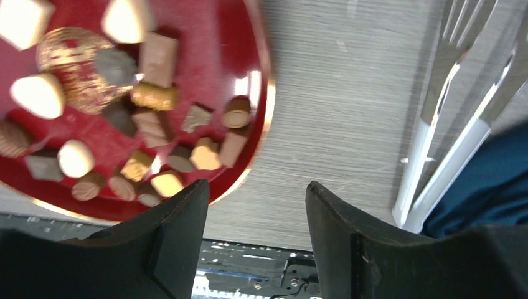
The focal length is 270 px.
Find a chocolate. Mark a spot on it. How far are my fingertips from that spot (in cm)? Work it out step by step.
Where the fingertips would meet: pixel (255, 185), depth: about 14.9 cm
Chocolate: pixel (160, 46), depth: about 18.3 cm
Ahead = object depth - fingertip depth = 18.3 - 14.9 = 3.4 cm
Right of the fingertips: about -6.6 cm
Down from the fingertips: about -9.1 cm
Total distance = sqrt(ahead^2 + right^2 + down^2) = sqrt(3.4^2 + (-6.6)^2 + (-9.1)^2) = 11.7 cm
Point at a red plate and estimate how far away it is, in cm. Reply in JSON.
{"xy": [216, 27], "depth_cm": 19.0}
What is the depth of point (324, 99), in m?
0.219
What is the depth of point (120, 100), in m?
0.219
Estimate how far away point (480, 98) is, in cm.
21.0
